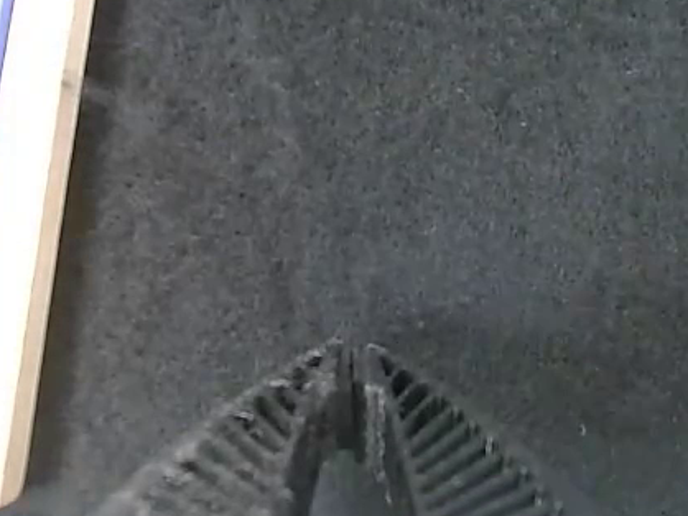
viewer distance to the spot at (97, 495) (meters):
0.153
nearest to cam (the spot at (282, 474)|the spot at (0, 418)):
spot at (282, 474)
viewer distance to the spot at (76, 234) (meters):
0.157
